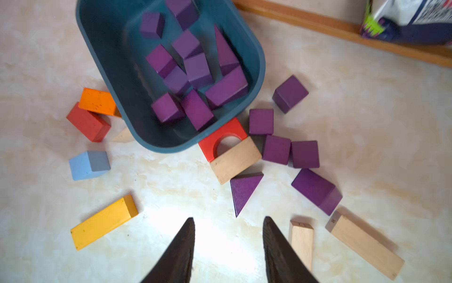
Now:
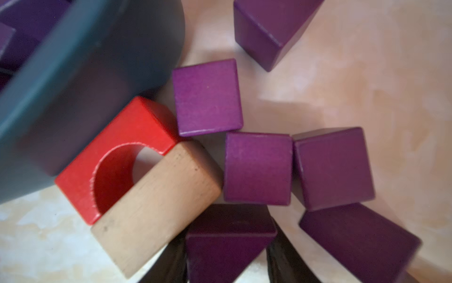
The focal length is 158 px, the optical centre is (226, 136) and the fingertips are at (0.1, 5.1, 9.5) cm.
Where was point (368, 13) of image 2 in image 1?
[331, 97]
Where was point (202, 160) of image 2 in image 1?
[256, 144]
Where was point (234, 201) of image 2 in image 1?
[266, 160]
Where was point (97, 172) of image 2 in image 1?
[215, 142]
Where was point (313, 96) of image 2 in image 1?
[303, 127]
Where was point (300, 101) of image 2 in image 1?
[297, 128]
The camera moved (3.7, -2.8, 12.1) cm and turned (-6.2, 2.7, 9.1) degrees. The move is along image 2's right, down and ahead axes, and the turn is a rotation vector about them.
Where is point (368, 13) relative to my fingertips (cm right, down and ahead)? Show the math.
Match in image 1: (331, 97)
Lens distortion: small
Corrected for the turn = (331, 97) rotated by (6.2, -2.7, -9.1) degrees = (316, 64)
Disparity in x = 316 - 368 = -52 px
Pixels from centre = 316 - 226 = 90 px
Depth = (focal length × move right - pixels from centre × move ahead) / disparity = (158 × 3.7 - 90 × 12.1) / (-52) = (584.6 - 1089) / (-52) = -504.4 / (-52) = 9.7 cm
Right of the camera ≈ 8.7 cm
Down from the camera ≈ -7.1 cm
Offset = (right, down, depth) - fingertips = (8.7, -7.1, 9.7) - (0.1, 5.1, 9.5) = (8.6, -12.2, 0.2) cm
If I closed now, would that point be between the fingertips? no
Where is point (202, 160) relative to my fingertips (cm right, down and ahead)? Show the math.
Match in image 1: (256, 144)
Lens distortion: small
Corrected for the turn = (256, 144) rotated by (6.2, -2.7, -9.1) degrees = (248, 123)
Disparity in x = 248 - 202 = 46 px
Pixels from centre = 248 - 226 = 22 px
Depth = (focal length × move right - pixels from centre × move ahead) / disparity = (158 × 3.7 - 22 × 12.1) / 46 = (584.6 - 266.2) / 46 = 318.4 / 46 = 6.9 cm
Right of the camera = (x - centre x) × depth / focal length = (202 - 226) × 6.9 / 158 = -1.0 cm
Down from the camera = (y - centre y) × depth / focal length = (160 - 136) × 6.9 / 158 = 1.0 cm
Offset = (right, down, depth) - fingertips = (-1.0, 1.0, 6.9) - (0.1, 5.1, 9.5) = (-1.1, -4.1, -2.6) cm
If I closed now, would that point be between the fingertips? no
